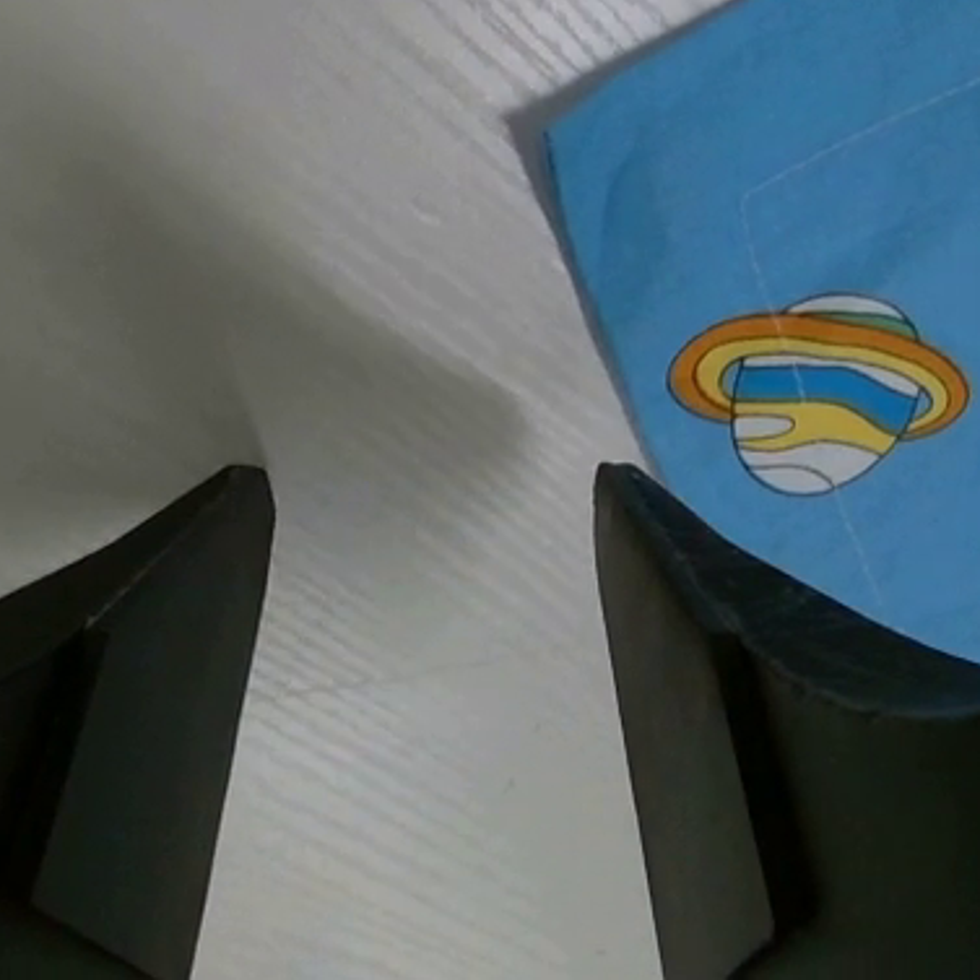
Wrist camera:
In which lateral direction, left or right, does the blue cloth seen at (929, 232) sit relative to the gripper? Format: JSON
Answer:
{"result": "right"}
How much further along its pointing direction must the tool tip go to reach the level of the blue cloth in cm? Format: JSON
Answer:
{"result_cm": 4.1}
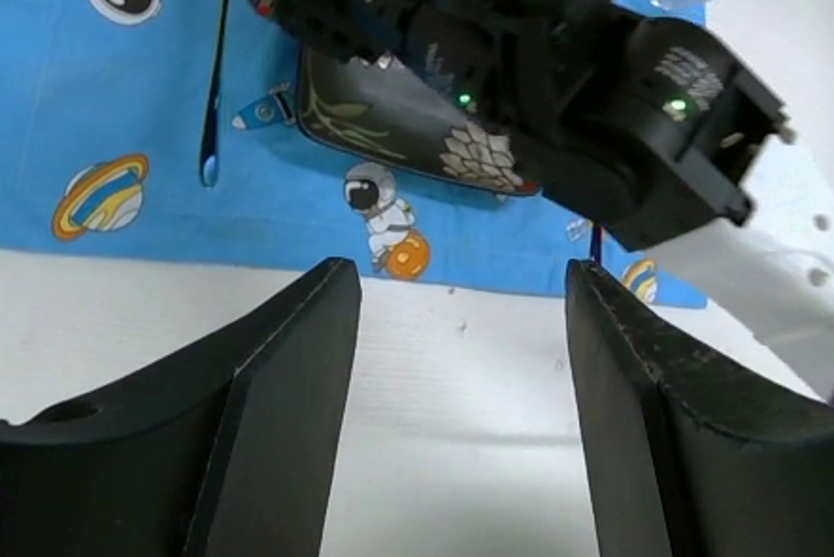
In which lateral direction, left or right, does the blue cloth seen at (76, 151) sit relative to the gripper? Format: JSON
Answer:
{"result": "left"}
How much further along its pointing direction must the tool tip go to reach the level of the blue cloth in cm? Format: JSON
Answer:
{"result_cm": 18.4}
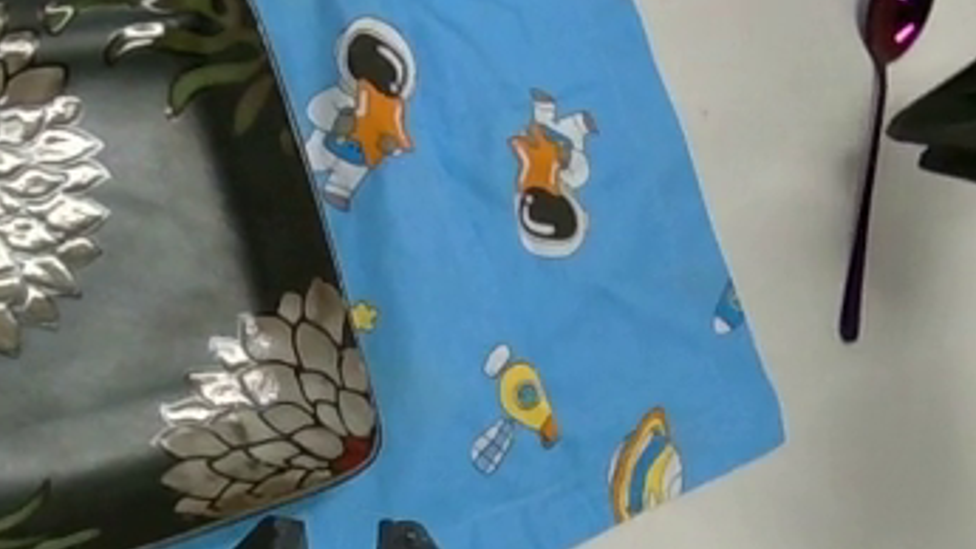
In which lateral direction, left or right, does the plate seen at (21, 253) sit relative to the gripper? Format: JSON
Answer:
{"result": "left"}
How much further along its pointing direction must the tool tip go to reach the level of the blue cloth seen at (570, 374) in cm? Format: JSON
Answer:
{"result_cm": 22.4}
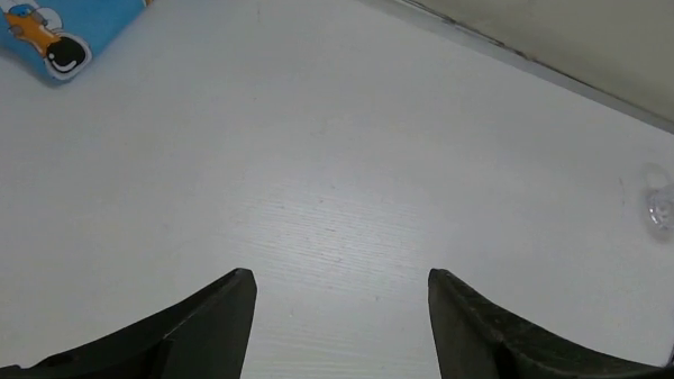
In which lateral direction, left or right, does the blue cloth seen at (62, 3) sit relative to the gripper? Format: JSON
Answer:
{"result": "left"}
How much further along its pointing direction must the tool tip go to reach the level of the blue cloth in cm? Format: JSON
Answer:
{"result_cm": 27.3}
